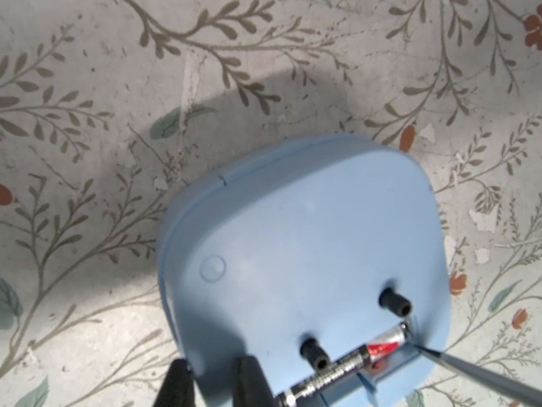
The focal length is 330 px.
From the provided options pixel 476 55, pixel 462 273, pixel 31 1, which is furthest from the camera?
pixel 462 273

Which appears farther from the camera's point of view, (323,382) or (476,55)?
(476,55)

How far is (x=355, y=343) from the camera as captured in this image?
110 millimetres

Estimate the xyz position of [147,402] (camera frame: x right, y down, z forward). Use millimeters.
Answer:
(-49, 74, 129)

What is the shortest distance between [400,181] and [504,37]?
106mm

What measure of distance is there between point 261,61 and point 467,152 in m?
0.106

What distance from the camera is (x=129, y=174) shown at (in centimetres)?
10.6

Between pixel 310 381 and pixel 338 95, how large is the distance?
94 millimetres

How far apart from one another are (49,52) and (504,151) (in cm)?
19.5

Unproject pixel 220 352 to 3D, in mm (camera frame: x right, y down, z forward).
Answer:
(-14, 37, 91)

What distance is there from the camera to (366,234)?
10.1 centimetres

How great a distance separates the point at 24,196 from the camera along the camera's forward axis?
9.3 centimetres

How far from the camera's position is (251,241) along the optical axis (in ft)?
0.287

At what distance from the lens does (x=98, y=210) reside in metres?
0.104

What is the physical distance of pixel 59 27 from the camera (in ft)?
0.285

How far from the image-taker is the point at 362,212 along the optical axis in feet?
0.324

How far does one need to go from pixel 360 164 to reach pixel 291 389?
0.216ft

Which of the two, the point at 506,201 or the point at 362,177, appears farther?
the point at 506,201

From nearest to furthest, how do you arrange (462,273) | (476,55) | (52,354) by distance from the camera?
(52,354) < (476,55) < (462,273)

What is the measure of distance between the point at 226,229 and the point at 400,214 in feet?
0.170

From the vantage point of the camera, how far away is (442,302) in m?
0.123

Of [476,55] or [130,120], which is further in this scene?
[476,55]

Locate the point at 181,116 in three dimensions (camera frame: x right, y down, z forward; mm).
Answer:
(-31, -28, 109)
